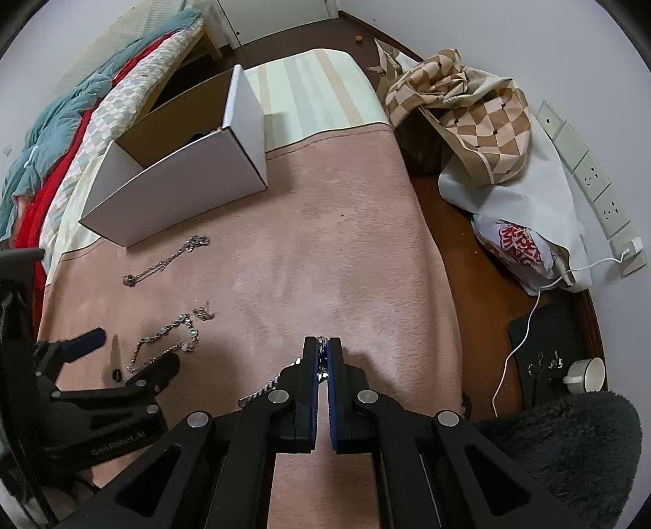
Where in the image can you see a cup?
[587, 374]

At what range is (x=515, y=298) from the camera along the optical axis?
0.517 m

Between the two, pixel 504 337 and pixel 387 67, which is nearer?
pixel 504 337

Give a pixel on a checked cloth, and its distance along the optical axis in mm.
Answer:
(471, 102), 466 mm

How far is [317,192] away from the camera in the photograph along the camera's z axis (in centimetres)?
19.2

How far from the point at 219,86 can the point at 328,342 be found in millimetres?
257

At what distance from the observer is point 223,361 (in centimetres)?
15.8

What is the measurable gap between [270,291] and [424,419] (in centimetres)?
12.7

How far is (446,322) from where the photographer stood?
158 millimetres

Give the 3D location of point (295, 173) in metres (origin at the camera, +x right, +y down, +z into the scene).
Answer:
(-0.025, -0.075, 0.204)

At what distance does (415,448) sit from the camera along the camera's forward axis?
5.3 cm

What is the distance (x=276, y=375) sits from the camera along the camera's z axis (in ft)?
0.487

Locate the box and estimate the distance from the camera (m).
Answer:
[176,182], 0.168 m

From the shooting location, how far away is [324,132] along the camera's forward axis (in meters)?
0.216

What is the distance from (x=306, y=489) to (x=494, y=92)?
763mm

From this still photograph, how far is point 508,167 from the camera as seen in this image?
42.2 cm

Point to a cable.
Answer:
(527, 331)

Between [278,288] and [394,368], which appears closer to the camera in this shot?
[394,368]

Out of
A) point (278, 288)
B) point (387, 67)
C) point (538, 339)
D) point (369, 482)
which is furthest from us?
point (387, 67)

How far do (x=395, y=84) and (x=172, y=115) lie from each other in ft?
1.904

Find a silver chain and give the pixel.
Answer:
[261,393]

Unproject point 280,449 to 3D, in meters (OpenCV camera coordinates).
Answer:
(-0.014, 0.057, 0.065)

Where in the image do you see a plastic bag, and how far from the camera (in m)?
(518, 249), 0.405 m
